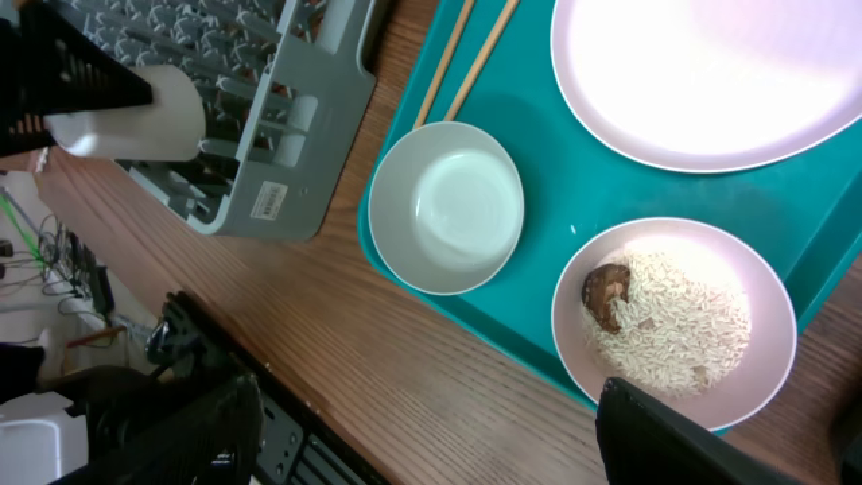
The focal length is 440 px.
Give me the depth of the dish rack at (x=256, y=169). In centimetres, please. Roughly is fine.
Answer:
around 33 centimetres
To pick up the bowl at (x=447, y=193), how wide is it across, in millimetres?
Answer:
around 114 millimetres
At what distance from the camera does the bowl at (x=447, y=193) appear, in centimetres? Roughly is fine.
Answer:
around 35 centimetres
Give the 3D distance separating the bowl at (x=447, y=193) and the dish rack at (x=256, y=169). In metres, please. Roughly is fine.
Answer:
around 0.15 metres
